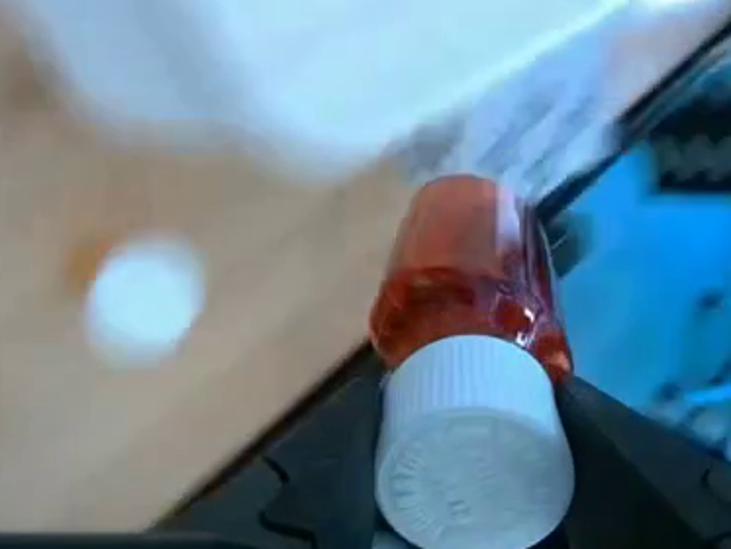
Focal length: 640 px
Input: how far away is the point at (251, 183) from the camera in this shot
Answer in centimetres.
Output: The depth is 35.1cm.
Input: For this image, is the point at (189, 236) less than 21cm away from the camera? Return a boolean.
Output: False
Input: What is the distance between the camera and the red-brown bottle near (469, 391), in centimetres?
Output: Around 9.1cm.
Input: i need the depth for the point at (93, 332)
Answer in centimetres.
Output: Roughly 31.6cm from the viewpoint.
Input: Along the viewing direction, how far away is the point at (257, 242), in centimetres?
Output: Around 35.8cm.
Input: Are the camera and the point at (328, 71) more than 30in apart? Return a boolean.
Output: False
